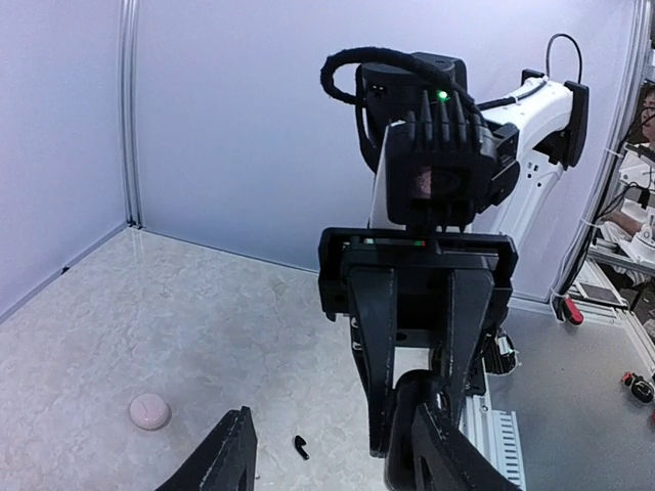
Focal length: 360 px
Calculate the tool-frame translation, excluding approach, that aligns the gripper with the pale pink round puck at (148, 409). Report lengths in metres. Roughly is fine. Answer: The alignment correction needed for the pale pink round puck at (148, 409) in the tool frame is 0.22m to the left and 0.25m down.
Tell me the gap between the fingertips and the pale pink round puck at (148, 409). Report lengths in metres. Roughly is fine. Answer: The pale pink round puck at (148, 409) is located 0.38m from the end effector's fingertips.
